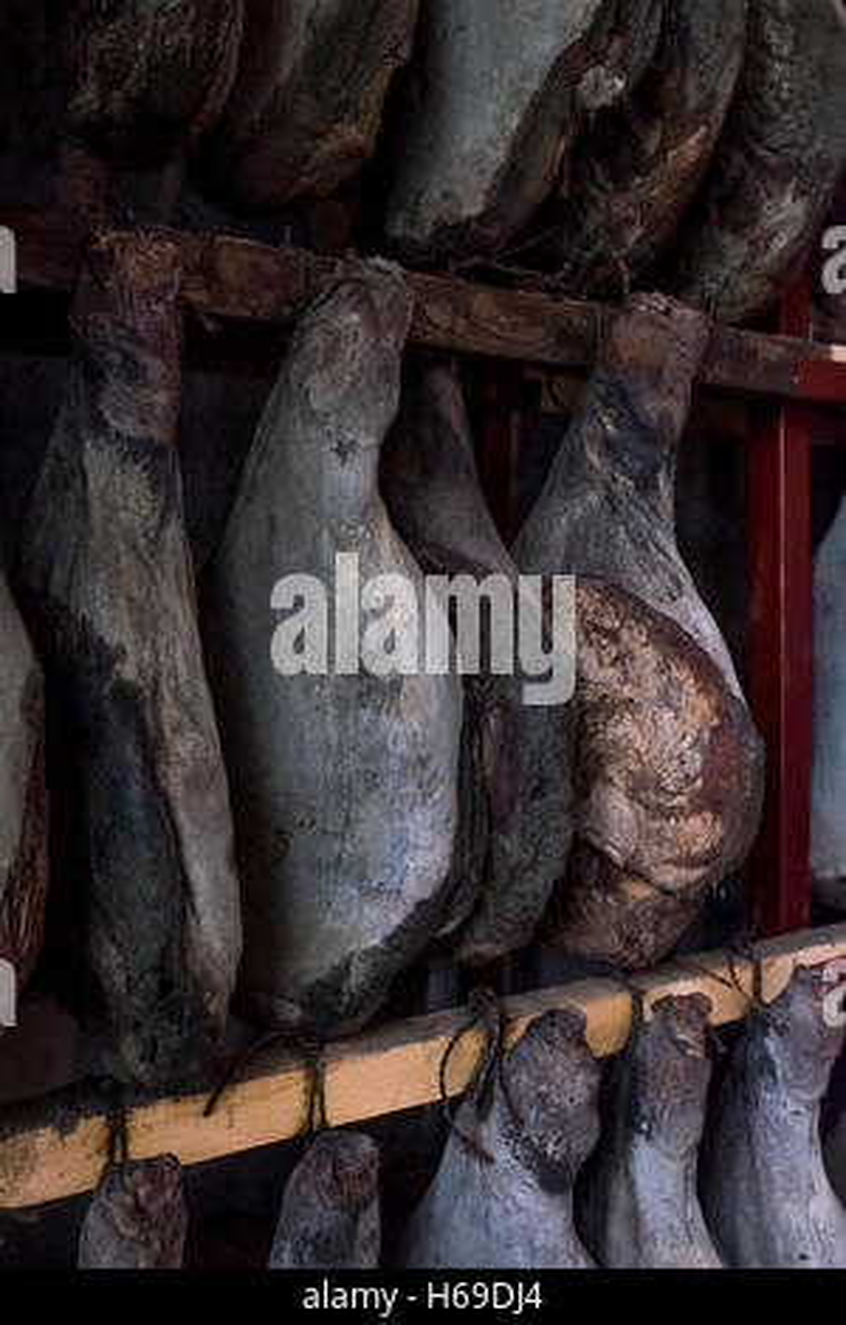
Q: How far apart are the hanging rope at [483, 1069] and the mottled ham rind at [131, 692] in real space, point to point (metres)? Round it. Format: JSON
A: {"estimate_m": 0.5}
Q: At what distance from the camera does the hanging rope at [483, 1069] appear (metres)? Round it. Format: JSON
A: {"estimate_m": 1.7}
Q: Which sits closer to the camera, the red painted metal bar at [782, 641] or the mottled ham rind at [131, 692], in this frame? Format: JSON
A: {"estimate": "mottled ham rind"}
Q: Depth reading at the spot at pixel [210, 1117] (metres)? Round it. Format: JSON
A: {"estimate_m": 1.5}
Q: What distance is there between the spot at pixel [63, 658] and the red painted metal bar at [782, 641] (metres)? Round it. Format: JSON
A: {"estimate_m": 0.8}
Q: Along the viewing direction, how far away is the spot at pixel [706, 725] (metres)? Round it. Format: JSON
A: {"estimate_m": 1.7}
